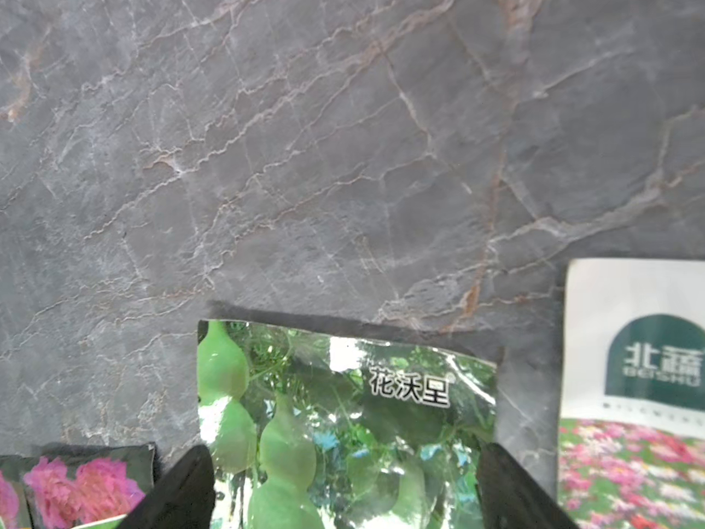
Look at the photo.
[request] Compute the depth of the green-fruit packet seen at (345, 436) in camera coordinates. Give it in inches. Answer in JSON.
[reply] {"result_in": 5.4}
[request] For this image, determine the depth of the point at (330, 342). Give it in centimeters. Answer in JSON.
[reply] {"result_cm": 13.6}
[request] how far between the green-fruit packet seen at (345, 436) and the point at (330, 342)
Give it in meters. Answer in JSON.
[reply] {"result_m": 0.033}
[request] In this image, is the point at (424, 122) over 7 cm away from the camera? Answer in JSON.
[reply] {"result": true}
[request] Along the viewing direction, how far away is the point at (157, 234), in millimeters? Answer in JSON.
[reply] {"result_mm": 163}
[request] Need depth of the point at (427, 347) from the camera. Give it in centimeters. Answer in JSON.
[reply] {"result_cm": 12.3}
